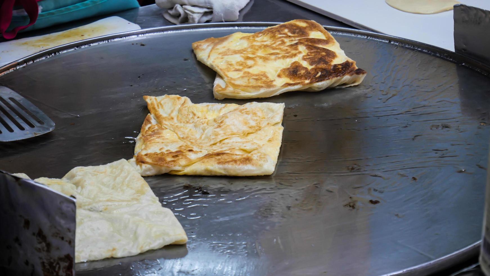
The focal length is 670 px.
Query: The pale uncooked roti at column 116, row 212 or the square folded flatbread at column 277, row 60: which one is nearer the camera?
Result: The pale uncooked roti
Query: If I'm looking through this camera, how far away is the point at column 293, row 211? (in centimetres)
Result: 59.5 cm
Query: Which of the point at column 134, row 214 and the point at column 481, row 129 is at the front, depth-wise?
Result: The point at column 134, row 214
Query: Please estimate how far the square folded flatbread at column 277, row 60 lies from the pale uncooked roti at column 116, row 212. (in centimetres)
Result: 32.0 cm
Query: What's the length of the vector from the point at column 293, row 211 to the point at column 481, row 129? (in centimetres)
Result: 23.6 cm
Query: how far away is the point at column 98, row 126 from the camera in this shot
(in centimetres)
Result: 71.8 cm
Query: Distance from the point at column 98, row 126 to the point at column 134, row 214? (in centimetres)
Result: 16.8 cm
